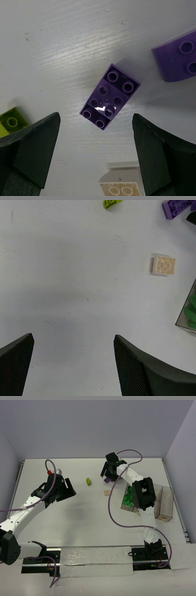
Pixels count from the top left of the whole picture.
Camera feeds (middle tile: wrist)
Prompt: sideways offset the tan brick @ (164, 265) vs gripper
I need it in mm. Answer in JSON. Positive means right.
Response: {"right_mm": 157}

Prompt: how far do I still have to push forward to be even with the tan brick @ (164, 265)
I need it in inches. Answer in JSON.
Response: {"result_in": 8}

